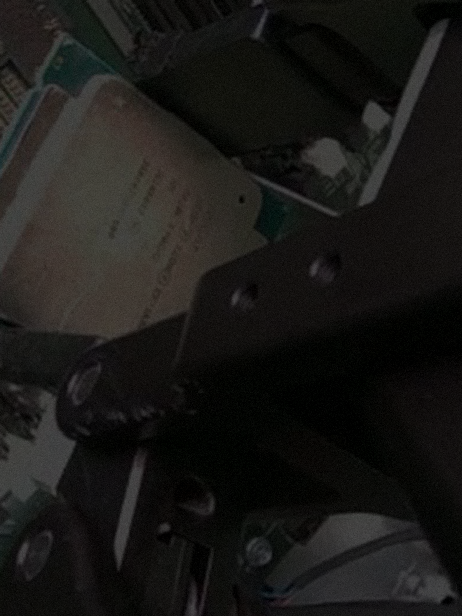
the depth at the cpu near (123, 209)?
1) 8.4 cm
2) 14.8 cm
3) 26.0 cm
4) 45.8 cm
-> 2
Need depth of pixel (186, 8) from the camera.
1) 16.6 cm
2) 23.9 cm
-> 2
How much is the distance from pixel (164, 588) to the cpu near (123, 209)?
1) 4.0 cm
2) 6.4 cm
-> 2
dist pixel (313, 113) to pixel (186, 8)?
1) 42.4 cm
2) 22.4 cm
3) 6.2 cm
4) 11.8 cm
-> 4
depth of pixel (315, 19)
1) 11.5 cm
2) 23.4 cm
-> 1
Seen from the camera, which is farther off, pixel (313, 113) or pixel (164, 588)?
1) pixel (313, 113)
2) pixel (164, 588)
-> 1
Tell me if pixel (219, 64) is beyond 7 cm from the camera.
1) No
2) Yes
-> 2
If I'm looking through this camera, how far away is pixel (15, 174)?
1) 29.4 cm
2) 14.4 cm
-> 2
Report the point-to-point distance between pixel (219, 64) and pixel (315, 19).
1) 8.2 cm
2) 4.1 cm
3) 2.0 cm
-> 3
